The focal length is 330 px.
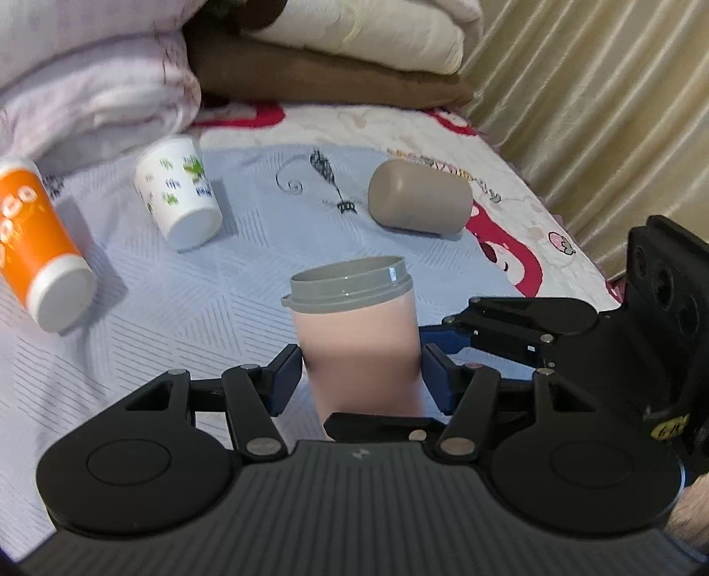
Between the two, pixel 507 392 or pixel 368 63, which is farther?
pixel 368 63

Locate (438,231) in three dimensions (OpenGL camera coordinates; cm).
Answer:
(9.1, 4.8, -37.0)

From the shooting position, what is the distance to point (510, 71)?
0.921 m

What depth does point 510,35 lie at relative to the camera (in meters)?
0.855

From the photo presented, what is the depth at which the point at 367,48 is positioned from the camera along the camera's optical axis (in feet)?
1.570

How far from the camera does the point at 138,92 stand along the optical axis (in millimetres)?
245

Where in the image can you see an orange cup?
(38, 244)

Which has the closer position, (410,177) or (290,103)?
(410,177)

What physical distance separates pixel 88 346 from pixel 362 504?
230 millimetres

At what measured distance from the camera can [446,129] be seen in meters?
0.689

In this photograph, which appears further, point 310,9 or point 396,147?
point 396,147

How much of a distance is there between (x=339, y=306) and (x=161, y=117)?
0.333 meters

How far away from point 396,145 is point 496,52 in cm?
81.4

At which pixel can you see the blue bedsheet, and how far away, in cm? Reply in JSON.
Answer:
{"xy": [186, 319], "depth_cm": 22.1}

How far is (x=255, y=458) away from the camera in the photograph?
57 mm

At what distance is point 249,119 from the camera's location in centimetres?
44.3

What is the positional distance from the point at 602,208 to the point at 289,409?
935mm

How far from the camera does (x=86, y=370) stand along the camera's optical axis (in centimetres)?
16.1

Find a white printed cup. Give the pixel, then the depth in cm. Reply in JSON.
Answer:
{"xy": [180, 197], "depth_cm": 22.0}

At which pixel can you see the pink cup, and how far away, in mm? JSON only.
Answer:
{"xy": [357, 341], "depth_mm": 130}

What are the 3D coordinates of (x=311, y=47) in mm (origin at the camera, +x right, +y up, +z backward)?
(-76, 367, -442)

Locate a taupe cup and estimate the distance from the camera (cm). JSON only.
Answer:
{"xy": [419, 204], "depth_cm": 33.7}
